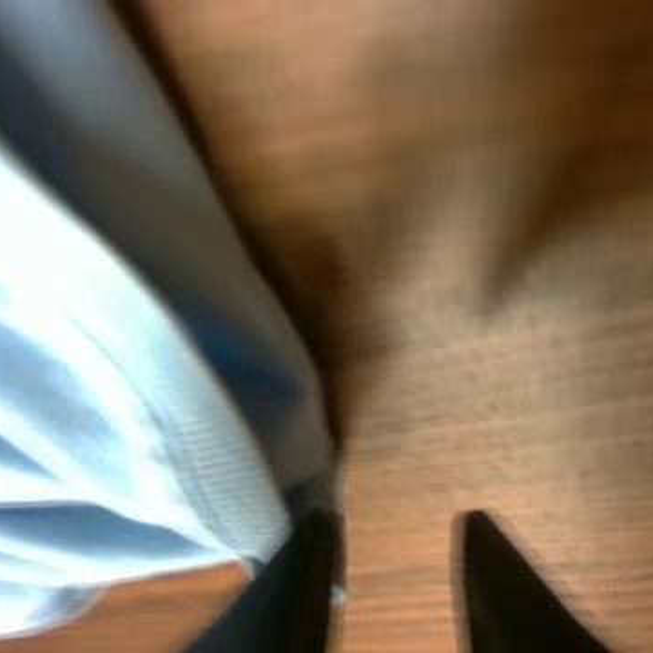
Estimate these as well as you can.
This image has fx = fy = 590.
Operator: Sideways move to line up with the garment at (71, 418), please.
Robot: Measured sideways from the fingers, the position of the garment is 6.4 centimeters left.
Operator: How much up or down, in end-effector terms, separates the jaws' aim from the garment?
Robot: To line the gripper up with the garment in its own frame, it must move 0.7 centimeters up.
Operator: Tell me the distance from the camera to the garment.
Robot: The distance between the camera and the garment comes out to 11.5 centimeters.
